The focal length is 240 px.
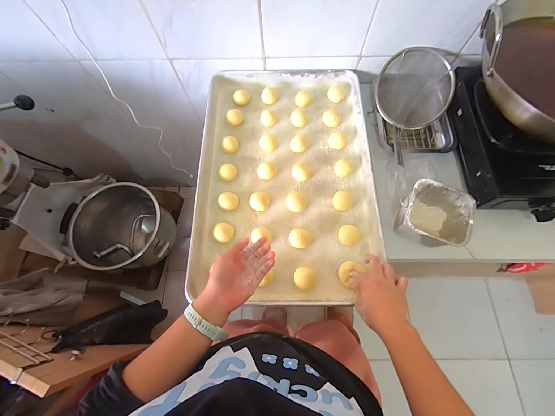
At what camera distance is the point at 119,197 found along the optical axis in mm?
1009

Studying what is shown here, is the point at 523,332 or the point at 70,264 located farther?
the point at 523,332

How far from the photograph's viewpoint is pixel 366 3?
0.512m

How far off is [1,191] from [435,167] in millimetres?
1052

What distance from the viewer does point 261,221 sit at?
550 mm

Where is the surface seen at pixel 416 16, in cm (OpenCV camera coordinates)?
(30.7, -42.4, 52.5)

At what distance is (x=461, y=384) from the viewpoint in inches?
42.68

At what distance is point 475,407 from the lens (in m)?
1.029

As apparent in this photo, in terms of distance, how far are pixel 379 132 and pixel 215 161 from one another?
419mm

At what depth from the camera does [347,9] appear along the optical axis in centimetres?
52.5

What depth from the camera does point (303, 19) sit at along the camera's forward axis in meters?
0.542

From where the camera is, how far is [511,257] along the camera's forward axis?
23.37 inches

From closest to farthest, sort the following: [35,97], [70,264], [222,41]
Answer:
[222,41], [35,97], [70,264]

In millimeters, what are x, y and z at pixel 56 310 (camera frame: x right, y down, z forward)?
(-554, 257, 595)

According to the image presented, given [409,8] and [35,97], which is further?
[35,97]

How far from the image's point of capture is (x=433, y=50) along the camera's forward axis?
0.598m

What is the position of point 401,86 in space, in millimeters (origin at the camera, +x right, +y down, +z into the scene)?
(329, -322, 631)

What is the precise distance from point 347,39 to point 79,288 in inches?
38.94

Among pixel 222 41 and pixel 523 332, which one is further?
pixel 523 332

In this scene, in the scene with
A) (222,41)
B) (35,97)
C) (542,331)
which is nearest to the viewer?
(222,41)

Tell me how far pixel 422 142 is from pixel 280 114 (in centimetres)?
38.0

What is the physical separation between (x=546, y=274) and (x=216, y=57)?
5.415 feet

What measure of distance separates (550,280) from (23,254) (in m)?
2.481
